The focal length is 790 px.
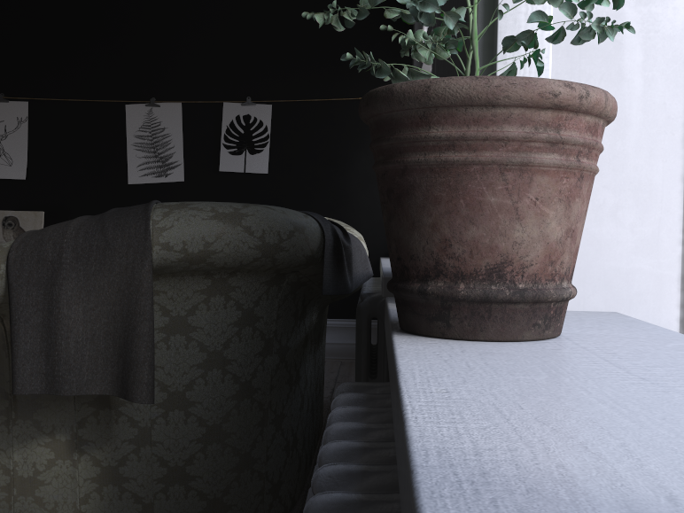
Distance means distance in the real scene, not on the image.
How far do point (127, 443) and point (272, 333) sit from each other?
1.89 ft

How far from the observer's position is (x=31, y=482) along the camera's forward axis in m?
2.46

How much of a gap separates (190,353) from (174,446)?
0.30m

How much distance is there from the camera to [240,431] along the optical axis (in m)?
2.58

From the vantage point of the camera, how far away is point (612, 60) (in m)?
1.49

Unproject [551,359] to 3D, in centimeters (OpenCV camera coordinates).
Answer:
(24, 12, 91)

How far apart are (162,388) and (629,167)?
1.58 meters

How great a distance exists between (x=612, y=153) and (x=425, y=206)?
0.63 meters

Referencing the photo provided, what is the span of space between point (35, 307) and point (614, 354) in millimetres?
1720

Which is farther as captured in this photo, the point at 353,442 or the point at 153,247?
the point at 153,247

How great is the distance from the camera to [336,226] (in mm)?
2768

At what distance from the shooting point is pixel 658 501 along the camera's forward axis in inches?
16.8

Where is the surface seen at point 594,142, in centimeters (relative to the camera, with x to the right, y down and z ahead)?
(34, -15, 104)

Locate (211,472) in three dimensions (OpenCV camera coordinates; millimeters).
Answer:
(-414, 686, 2521)

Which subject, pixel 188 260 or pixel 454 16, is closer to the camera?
pixel 454 16

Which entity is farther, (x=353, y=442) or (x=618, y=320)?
(x=618, y=320)

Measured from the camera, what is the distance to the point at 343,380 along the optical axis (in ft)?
18.3

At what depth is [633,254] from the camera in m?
1.50

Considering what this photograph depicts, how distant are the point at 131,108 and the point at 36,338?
4.67 m

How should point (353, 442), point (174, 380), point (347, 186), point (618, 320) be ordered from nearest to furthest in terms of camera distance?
point (353, 442) → point (618, 320) → point (174, 380) → point (347, 186)

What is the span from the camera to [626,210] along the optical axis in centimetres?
150

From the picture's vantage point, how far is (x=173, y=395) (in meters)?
2.47

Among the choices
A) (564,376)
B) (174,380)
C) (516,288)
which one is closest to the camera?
(564,376)
